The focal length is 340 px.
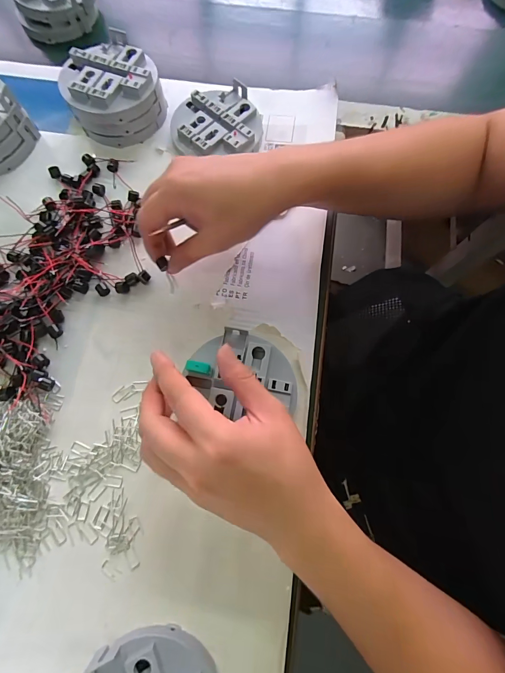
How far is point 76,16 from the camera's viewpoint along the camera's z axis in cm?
41.1

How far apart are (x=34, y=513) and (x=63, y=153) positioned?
36.8 centimetres

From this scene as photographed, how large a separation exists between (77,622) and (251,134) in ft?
1.55

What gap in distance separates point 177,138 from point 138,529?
1.277ft

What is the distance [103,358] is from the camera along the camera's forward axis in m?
0.32

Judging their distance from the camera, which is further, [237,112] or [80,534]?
[237,112]

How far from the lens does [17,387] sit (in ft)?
0.99

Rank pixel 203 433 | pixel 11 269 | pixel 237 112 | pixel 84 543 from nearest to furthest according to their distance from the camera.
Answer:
pixel 203 433 → pixel 84 543 → pixel 11 269 → pixel 237 112

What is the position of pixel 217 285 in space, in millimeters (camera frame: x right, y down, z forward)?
(-37, -53, 338)

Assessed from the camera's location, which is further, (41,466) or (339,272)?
(339,272)

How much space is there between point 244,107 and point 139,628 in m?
0.50

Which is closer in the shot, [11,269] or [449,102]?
[11,269]

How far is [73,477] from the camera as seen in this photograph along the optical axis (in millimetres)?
290

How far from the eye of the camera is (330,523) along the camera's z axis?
0.23 metres

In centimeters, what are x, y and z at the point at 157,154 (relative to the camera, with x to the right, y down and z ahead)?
(-11.1, -21.2, 37.3)

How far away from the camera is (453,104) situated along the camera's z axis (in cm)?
107.2

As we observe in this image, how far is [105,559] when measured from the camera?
0.28 meters

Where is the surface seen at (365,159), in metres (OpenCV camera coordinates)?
(0.093, -0.148, 0.272)

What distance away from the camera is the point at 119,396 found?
0.31 metres

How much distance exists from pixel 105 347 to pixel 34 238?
135 millimetres

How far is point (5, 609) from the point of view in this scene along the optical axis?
0.877 ft

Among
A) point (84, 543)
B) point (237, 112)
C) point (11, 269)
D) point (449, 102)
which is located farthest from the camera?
point (449, 102)

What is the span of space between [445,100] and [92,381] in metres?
1.32
